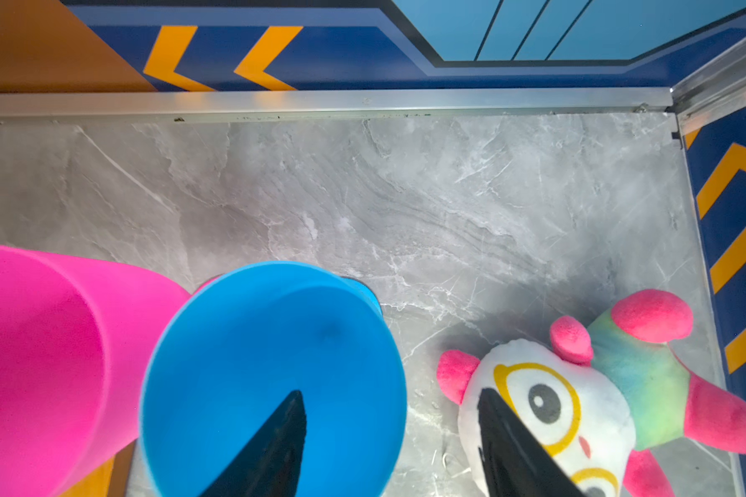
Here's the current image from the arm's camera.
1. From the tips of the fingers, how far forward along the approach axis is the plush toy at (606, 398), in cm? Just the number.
6.2
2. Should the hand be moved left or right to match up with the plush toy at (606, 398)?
right
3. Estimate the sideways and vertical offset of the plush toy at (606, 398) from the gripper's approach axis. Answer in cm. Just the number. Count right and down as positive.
(14.7, 8.6)
